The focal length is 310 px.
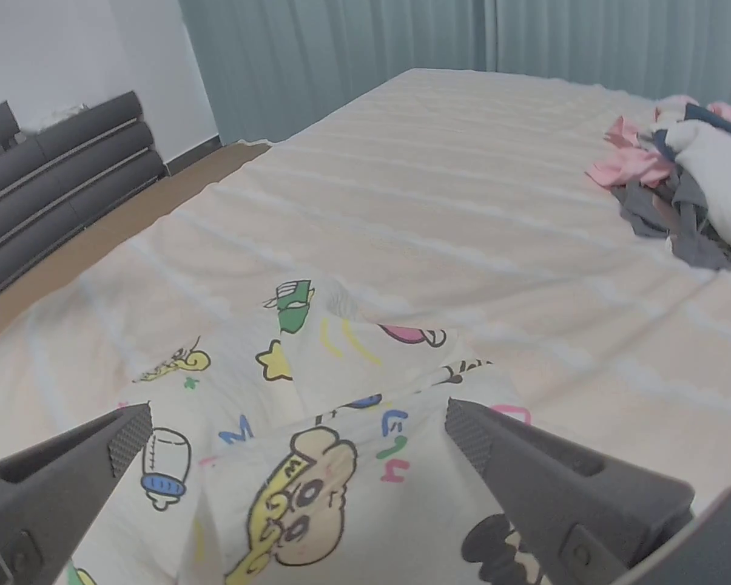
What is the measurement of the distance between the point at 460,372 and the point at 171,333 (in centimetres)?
21.1

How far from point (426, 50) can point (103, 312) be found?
4.712ft

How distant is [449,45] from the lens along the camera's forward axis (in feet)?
3.433

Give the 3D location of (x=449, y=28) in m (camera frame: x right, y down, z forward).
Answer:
(0.393, -1.013, 0.996)

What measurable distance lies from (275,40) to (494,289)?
170.7 cm

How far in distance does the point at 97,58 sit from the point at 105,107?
27.7cm

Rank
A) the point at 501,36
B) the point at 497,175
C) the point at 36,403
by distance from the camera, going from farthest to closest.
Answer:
the point at 501,36 > the point at 497,175 > the point at 36,403

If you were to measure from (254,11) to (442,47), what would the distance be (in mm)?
973

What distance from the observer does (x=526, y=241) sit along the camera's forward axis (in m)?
0.281

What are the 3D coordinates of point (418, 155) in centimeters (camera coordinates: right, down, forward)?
(8.1, -19.1, 42.7)

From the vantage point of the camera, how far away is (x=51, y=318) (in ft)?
0.730

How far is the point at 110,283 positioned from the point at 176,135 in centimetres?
178.4

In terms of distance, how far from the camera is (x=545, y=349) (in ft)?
0.661

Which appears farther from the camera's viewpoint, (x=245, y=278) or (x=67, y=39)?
(x=67, y=39)

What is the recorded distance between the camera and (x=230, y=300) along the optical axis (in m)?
0.247

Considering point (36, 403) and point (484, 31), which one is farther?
point (484, 31)

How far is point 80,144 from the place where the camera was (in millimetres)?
1013

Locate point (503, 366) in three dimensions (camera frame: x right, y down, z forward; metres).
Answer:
(0.088, 0.047, 0.197)

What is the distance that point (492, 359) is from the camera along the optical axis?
0.201 metres

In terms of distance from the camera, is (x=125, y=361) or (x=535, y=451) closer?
(x=535, y=451)

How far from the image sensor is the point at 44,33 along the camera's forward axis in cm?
64.3

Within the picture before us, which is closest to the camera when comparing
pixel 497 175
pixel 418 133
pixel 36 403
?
pixel 36 403

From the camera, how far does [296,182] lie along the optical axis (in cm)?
39.6
